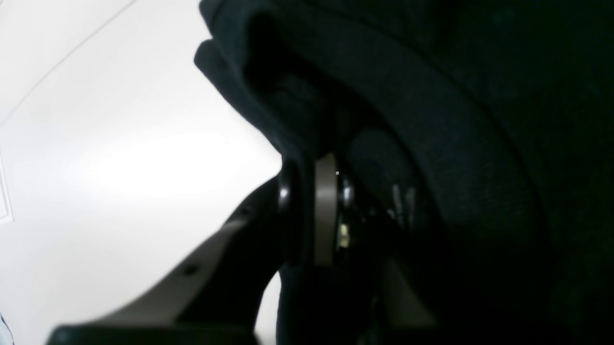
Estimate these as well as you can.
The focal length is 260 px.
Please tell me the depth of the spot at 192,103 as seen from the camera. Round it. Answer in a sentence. Measured from the camera, the spot at 192,103 is 6 in away.
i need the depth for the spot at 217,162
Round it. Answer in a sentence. From the lens, the spot at 217,162 is about 6 in away.
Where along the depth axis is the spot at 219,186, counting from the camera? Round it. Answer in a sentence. Along the camera's viewing axis, the spot at 219,186 is 6 in out.
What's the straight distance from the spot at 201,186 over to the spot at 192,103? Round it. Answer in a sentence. The Euclidean distance from the spot at 201,186 to the spot at 192,103 measures 2 in.
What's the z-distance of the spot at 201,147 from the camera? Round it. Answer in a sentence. The photo places the spot at 201,147 at a depth of 6 in.
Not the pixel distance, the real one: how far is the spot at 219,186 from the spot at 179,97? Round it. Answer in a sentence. The distance from the spot at 219,186 to the spot at 179,97 is 2 in.
